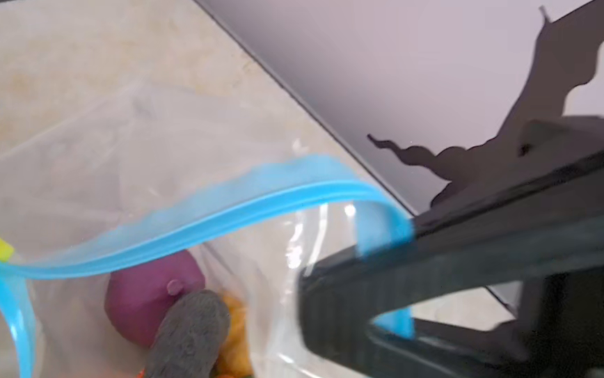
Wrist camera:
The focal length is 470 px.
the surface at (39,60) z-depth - 0.45 m
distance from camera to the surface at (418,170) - 0.64 m
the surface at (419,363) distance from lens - 0.10 m
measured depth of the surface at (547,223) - 0.09 m
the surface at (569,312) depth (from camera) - 0.11 m
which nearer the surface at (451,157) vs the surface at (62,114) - the surface at (62,114)
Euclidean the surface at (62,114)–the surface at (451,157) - 0.45 m
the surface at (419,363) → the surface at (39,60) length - 0.47 m
